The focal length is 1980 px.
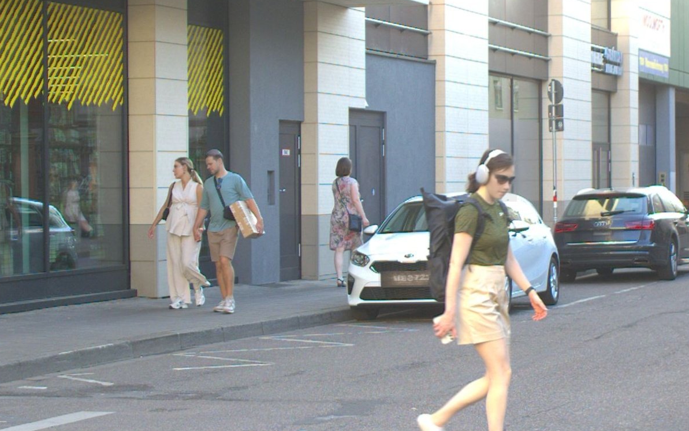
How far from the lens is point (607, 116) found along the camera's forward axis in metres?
42.7

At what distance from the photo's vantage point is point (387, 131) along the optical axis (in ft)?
99.3

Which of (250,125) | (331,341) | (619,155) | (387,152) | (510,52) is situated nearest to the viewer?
(331,341)

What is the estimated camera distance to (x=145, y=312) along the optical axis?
22.6 m

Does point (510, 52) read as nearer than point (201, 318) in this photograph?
No

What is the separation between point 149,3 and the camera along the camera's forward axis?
23.1 metres

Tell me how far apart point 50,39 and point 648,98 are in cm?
2829

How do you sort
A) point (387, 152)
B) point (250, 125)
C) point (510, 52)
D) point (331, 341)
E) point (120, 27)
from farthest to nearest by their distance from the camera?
point (510, 52) → point (387, 152) → point (250, 125) → point (120, 27) → point (331, 341)

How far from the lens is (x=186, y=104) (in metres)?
23.3

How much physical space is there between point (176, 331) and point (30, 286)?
3.41 meters

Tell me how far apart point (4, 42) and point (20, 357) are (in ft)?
12.8

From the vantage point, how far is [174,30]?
23138mm

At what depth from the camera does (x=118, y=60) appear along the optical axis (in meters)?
22.6

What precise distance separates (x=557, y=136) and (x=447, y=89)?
8.85m

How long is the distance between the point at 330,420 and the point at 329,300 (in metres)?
11.9

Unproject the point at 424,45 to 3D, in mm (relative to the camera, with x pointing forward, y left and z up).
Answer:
(31848, -1281, 2718)

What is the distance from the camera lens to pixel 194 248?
21890 millimetres

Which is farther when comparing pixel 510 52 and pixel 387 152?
pixel 510 52

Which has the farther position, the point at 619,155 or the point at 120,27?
the point at 619,155

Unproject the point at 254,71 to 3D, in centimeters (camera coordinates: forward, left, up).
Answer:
(2602, 118, 188)

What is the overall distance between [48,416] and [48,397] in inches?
56.3

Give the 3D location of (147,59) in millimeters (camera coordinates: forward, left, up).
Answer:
(23164, 2302, 1815)

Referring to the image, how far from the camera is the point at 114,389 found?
52.4ft
